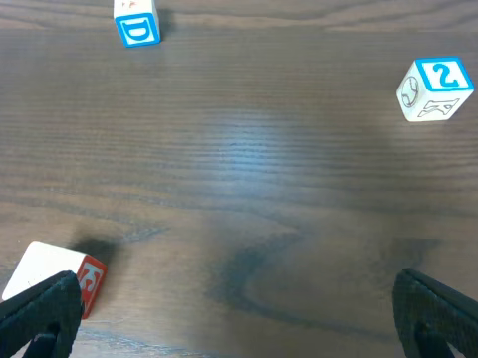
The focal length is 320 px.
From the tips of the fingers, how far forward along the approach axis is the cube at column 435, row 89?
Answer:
5.2 in
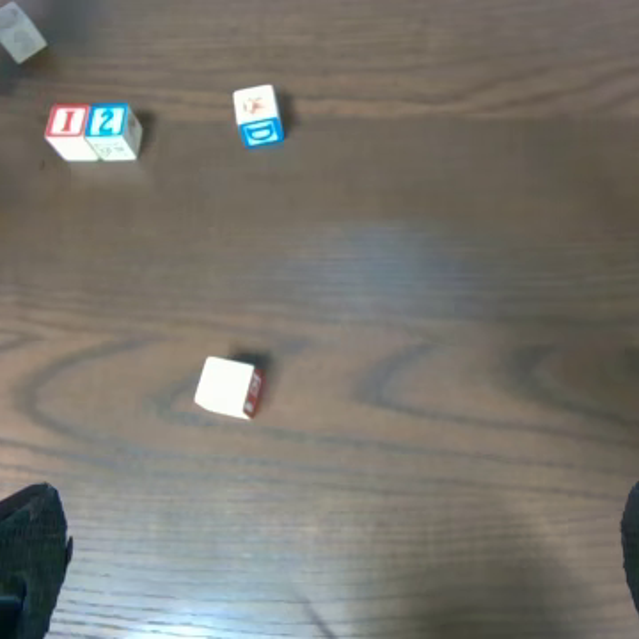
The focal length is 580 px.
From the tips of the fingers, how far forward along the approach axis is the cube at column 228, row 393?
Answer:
9.0 in
